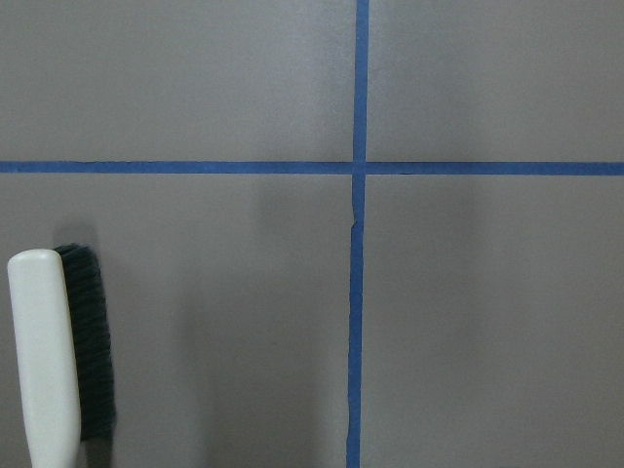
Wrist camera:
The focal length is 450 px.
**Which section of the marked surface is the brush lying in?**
The brush is in the lower left section, below the horizontal blue line and left of the vertical one.

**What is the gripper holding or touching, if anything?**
Nothing visible; no gripper is in view.

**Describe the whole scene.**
A plain grey surface is divided into four sections by two blue lines that cross at right angles. A brush with a white handle and dark bristles lies at the left, partly cut off by the bottom edge of the photo. The rest of the surface is empty apart from soft shadows.

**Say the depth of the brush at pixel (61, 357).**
0.309 meters.

